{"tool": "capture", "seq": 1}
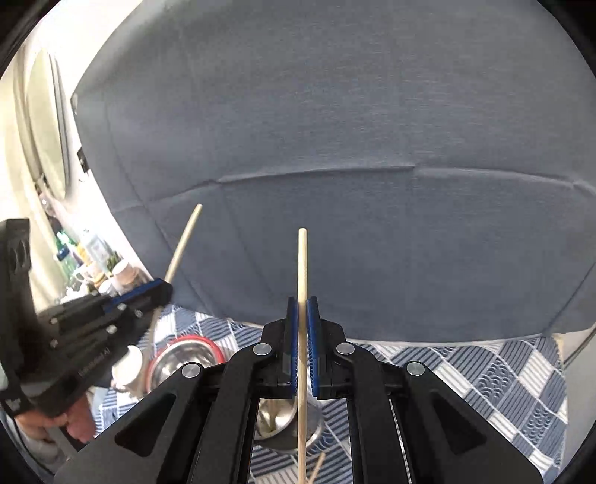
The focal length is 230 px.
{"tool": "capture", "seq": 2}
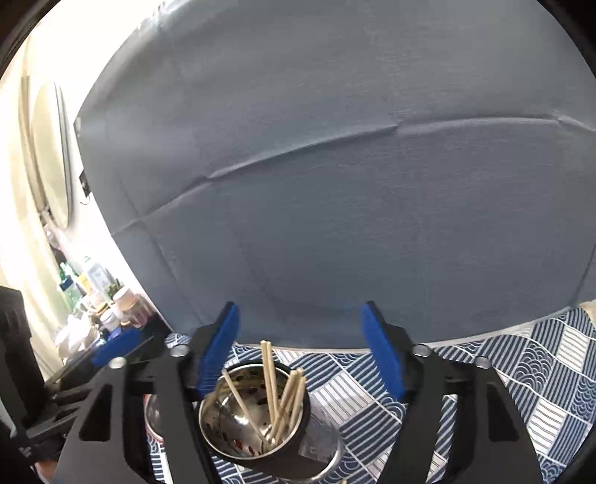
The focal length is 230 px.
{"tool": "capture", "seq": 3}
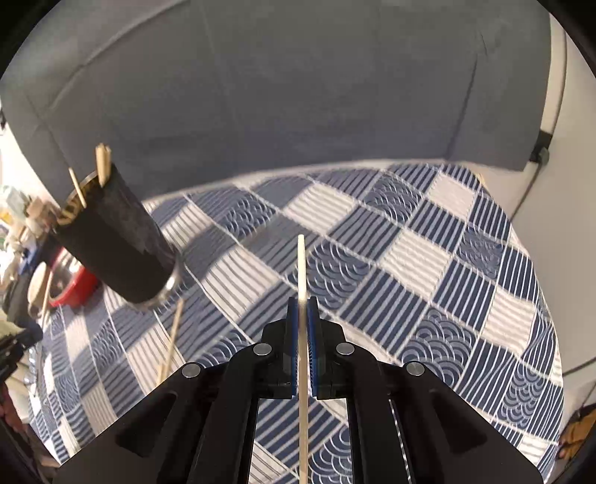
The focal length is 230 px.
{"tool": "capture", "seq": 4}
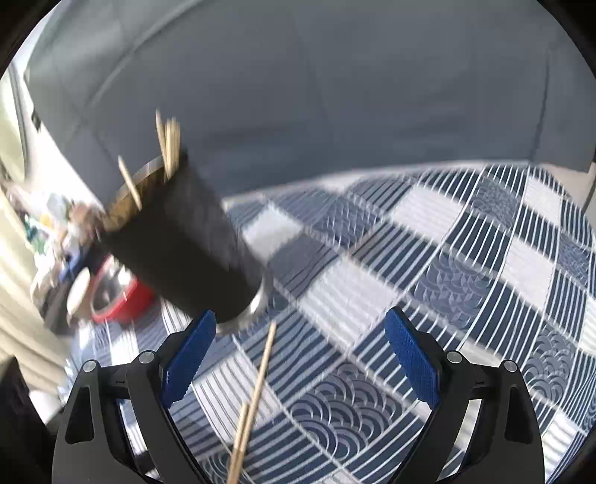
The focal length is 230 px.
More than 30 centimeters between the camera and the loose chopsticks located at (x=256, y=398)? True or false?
False.
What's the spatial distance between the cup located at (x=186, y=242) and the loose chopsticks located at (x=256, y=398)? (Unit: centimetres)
14.9 centimeters.
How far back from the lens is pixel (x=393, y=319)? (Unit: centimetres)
9.9 centimeters.
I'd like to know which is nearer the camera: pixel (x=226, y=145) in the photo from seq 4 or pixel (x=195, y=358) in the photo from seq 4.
Pixel (x=195, y=358) in the photo from seq 4.
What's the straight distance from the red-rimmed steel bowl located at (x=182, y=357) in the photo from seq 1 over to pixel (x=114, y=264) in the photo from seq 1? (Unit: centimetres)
36.0 centimeters.
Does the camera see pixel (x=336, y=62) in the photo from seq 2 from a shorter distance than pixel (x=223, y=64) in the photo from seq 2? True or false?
True.
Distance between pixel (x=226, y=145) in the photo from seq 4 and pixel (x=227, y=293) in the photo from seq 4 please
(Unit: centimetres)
21.6 centimeters.
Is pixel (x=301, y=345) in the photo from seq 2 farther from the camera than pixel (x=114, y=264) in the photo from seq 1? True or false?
False.
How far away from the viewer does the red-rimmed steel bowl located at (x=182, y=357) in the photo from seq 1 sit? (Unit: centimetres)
38.7 centimeters.
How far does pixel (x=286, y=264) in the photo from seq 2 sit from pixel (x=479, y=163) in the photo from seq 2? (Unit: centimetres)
24.6 centimeters.
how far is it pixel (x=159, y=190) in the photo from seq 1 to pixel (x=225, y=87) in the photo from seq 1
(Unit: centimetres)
19.4 centimeters.
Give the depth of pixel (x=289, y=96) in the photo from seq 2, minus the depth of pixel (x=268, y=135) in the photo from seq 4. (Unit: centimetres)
-10.0 centimeters.
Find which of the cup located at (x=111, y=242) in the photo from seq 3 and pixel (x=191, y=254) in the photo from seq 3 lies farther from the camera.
Pixel (x=191, y=254) in the photo from seq 3.
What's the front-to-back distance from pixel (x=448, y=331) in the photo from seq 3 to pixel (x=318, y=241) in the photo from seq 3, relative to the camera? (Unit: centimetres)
9.1 centimeters.
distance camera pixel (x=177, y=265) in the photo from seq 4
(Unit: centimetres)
15.5 centimeters.
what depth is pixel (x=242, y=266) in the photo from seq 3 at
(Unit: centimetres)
27.2 centimeters.
